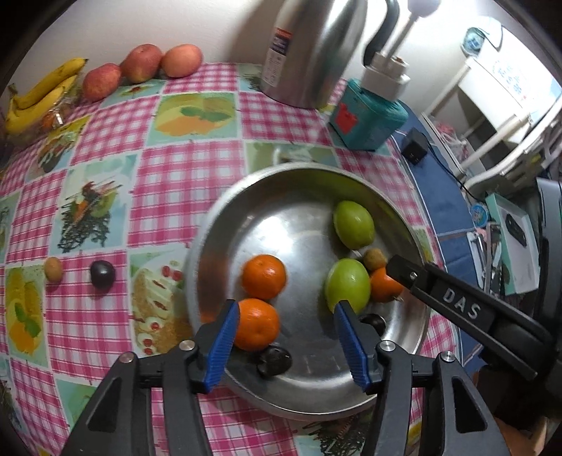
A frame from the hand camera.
(1) What distance is there between pixel 272,365 and pixel 344,149, in cm?
Solution: 27.8 centimeters
(2) Guess how far pixel 344,149 is from the lens. (Unit: cm)
Solution: 27.6 centimeters
(3) whats closer to the camera pixel 429,237 or pixel 272,365
Solution: Pixel 272,365
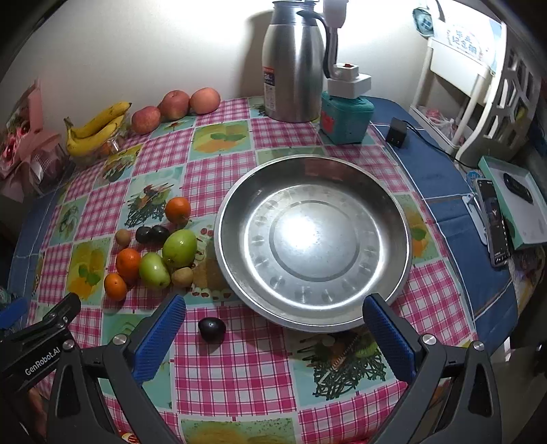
(4) What distance is there between pixel 402,264 and pixel 434,348, in cm?
Solution: 17.6 centimeters
(5) Guess how far pixel 281,249 is from the lens. (Unit: cm)
Solution: 25.2 centimeters
(6) whats closer to the camera pixel 304,365 or pixel 380,149
Solution: Pixel 304,365
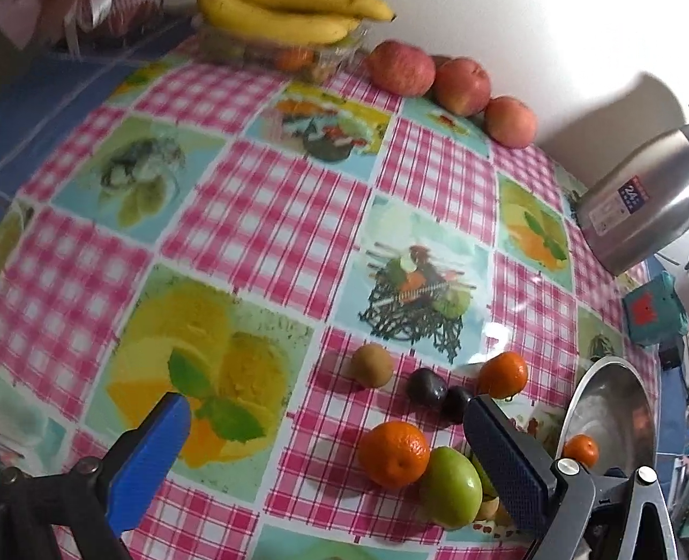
(7) What distance is there between pixel 135,253 and pixel 341,101, in cm?
Solution: 25.3 centimeters
(8) Guess how far pixel 108,191 is from the lens. (Unit: cm)
Solution: 20.2 centimeters
(9) whats closer to the camera pixel 135,253 or pixel 383,542
Solution: Pixel 383,542
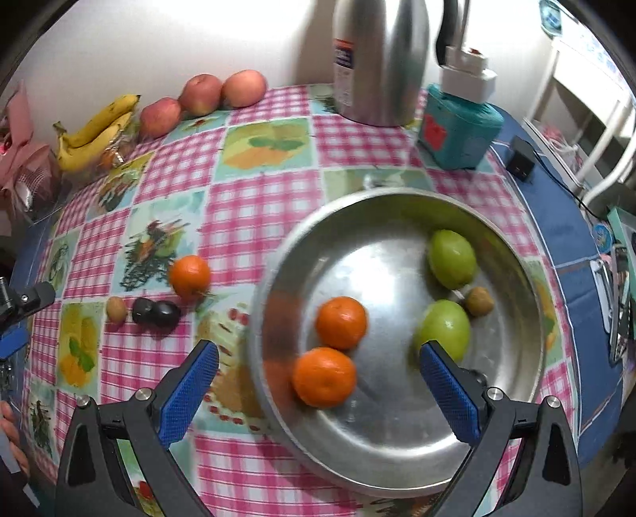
(10) What distance is there between pixel 410,79 and pixel 298,203, in cm?
Solution: 22.3 centimeters
(11) Guess how far pixel 298,203 is from the lens. (Unit: cm)
Solution: 22.8 centimeters
(12) whats closer to the camera pixel 410,430 or pixel 171,397
Solution: Pixel 171,397
